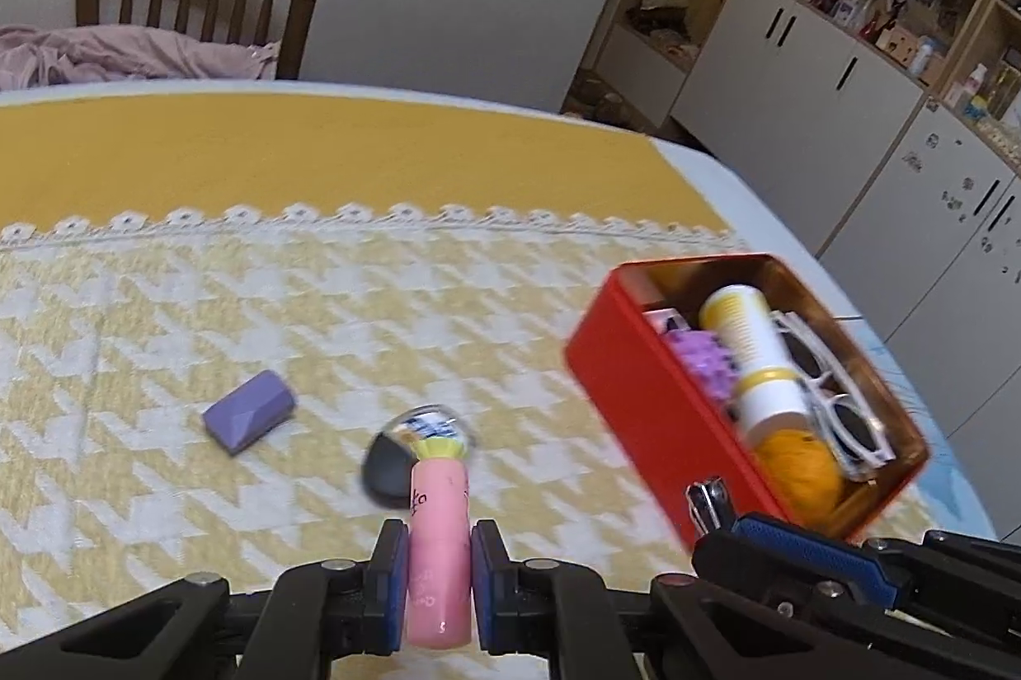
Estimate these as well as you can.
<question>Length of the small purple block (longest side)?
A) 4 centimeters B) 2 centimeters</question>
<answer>A</answer>
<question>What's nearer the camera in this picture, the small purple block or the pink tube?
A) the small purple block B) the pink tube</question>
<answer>B</answer>
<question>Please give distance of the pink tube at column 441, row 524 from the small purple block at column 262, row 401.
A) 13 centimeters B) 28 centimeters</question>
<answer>A</answer>
